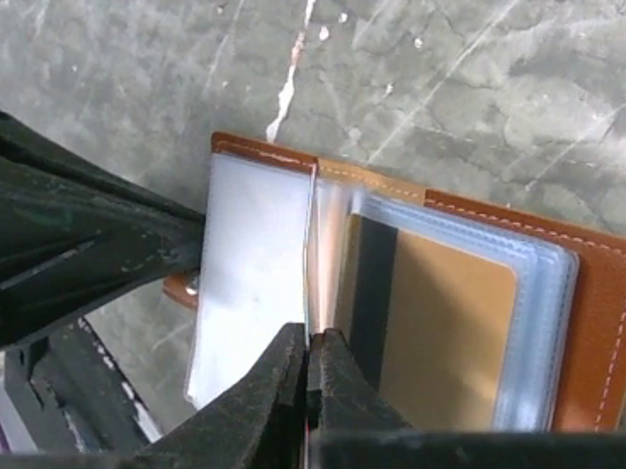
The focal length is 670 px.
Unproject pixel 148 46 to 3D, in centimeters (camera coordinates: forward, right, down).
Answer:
(27.3, -6.6, -7.5)

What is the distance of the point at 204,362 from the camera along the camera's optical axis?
239 millimetres

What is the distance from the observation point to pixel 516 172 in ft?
0.511

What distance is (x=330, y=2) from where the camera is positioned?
0.195 meters

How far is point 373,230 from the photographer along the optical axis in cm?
18.1

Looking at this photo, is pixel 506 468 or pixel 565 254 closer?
pixel 506 468

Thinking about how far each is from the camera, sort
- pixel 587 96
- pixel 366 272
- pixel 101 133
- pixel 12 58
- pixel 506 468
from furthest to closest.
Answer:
pixel 12 58 → pixel 101 133 → pixel 366 272 → pixel 587 96 → pixel 506 468

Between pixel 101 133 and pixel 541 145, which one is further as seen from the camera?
pixel 101 133

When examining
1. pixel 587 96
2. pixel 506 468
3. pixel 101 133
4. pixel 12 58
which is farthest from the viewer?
pixel 12 58

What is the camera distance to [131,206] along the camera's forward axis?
22.2 cm

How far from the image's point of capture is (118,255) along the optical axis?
8.96 inches

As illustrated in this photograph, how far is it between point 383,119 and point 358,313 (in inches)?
2.12

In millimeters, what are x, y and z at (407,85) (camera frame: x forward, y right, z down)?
(177, 25, -39)

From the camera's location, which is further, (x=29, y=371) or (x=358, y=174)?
(x=29, y=371)

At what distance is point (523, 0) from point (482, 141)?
3.3 centimetres

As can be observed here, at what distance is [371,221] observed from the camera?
0.594 ft

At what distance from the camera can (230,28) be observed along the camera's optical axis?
23.1 cm

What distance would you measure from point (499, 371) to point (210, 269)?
11.3cm

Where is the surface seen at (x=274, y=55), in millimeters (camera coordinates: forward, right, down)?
(216, -12, -57)

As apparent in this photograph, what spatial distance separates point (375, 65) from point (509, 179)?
2.06 inches

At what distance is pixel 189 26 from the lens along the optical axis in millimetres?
249

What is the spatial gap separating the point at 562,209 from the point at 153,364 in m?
0.212

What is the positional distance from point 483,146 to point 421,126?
2.0 cm
